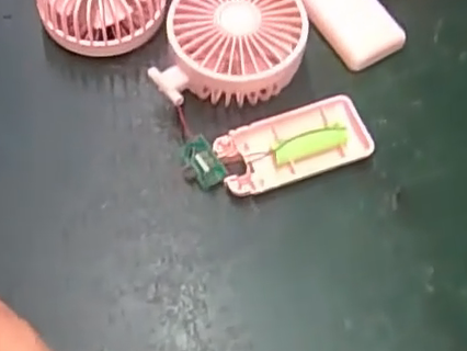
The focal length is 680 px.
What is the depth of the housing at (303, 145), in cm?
42.4
